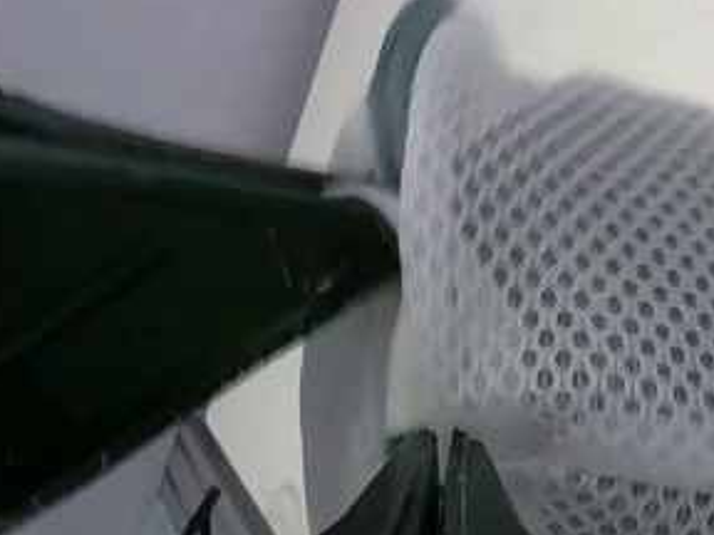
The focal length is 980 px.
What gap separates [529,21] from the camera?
462mm

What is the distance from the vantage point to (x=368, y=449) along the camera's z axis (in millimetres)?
166

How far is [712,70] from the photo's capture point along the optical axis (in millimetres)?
336

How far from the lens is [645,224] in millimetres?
147

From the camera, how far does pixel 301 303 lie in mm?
155

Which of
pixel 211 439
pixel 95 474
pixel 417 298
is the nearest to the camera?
pixel 417 298

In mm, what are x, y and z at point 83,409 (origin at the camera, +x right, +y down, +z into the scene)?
(-45, 24, 167)

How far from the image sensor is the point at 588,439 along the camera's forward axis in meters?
0.13

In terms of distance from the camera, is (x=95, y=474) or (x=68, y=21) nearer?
(x=95, y=474)

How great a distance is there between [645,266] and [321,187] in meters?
0.05

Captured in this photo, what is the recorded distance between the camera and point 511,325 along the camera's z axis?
0.14 m

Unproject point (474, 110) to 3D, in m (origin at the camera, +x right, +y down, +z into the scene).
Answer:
(0.018, -0.024, 0.150)

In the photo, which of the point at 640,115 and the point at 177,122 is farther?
the point at 177,122

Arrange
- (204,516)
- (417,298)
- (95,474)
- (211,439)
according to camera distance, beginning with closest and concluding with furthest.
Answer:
(417,298) < (95,474) < (204,516) < (211,439)

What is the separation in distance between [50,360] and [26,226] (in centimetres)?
2.2

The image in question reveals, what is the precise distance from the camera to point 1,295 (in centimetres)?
16.3

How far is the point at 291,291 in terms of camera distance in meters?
0.15

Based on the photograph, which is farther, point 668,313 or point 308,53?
point 308,53

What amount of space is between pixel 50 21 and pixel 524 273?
0.61 m

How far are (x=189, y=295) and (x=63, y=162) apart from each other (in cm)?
2.7

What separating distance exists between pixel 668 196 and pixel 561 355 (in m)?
0.03

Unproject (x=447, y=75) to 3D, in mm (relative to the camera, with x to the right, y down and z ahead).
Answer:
(14, -30, 154)

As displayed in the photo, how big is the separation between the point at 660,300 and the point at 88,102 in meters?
0.62
